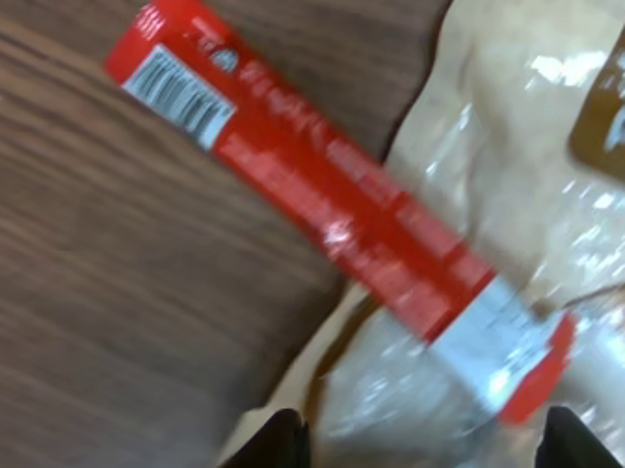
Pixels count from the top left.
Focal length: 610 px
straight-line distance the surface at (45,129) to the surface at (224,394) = 9.6 cm
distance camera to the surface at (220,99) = 17.9 cm
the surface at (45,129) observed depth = 19.4 cm
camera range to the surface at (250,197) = 18.7 cm
